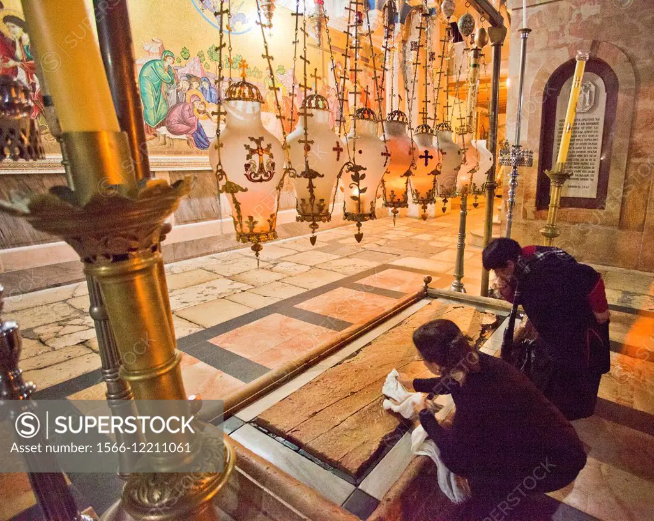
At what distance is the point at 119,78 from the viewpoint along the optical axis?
2.06ft

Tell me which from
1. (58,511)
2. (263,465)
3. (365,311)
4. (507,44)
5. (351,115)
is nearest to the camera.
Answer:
(58,511)

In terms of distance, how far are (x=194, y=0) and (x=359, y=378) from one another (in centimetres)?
753

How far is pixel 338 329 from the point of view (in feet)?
13.5

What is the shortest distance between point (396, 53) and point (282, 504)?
37.3 ft

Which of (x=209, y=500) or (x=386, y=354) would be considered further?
(x=386, y=354)

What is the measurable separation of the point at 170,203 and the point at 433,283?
5.30 m

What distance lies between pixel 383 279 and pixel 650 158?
13.3 feet

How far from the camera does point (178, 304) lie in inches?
194

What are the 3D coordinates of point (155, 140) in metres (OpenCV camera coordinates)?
(-3.07, -2.15, 6.63)

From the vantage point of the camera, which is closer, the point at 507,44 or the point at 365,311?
the point at 365,311

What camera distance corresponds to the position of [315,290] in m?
5.38

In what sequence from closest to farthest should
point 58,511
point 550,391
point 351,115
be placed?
1. point 58,511
2. point 351,115
3. point 550,391

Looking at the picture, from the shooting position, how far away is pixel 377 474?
165 cm

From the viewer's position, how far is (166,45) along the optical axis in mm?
6531

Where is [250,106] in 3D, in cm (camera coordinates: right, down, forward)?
(-23, -47, 114)

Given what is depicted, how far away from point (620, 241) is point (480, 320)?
396 cm

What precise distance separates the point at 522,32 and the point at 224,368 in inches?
140

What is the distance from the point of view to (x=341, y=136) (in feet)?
4.88

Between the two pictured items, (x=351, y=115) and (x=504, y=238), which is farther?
(x=504, y=238)

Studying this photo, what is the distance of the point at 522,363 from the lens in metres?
2.45

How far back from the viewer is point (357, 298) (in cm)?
505

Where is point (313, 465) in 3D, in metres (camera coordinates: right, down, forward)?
(-0.06, 0.95, 1.73)
